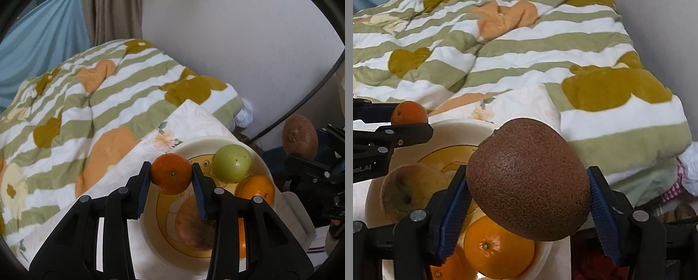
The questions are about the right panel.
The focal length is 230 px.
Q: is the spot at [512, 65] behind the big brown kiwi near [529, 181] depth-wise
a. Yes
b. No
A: a
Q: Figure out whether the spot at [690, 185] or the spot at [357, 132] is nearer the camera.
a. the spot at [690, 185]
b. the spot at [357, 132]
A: b
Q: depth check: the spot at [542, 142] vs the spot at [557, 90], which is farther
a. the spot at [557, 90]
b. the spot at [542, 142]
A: a
